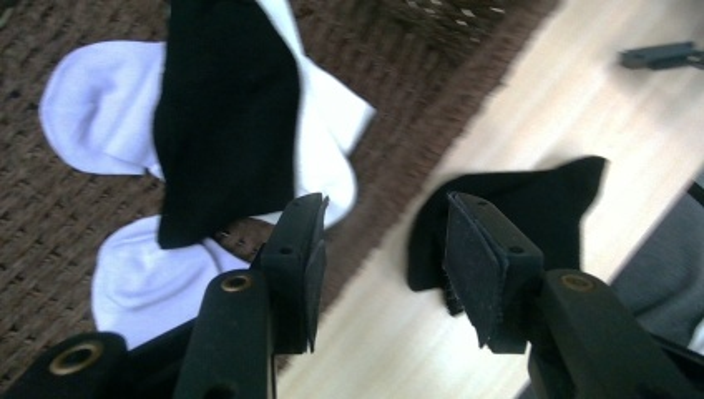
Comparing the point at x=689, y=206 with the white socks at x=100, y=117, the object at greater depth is the point at x=689, y=206.
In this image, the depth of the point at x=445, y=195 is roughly 10.2 inches.
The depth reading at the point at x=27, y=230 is 8.9 inches.
